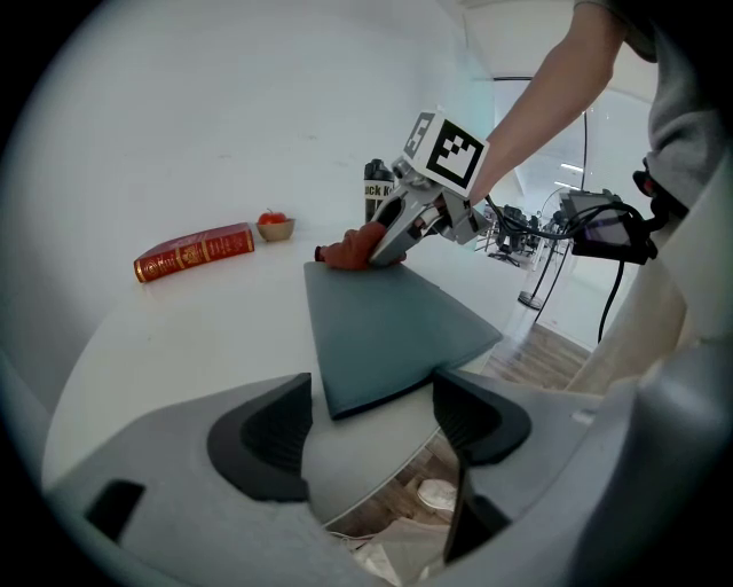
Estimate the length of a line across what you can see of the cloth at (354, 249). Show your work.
Real span ≈ 5.7 cm
Endpoints: (345, 233), (365, 269)
Apparent span = sqrt((365 - 345)^2 + (269 - 233)^2) = 41 px
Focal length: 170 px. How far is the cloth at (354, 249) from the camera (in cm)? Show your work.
Depth = focal length * real span / apparent span = 170 * 5.7 / 41 = 23.6 cm
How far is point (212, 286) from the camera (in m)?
0.214
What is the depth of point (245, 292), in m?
0.206
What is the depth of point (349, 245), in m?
0.222
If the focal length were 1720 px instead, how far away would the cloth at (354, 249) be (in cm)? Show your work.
Depth = focal length * real span / apparent span = 1720 * 5.7 / 41 = 239.1 cm
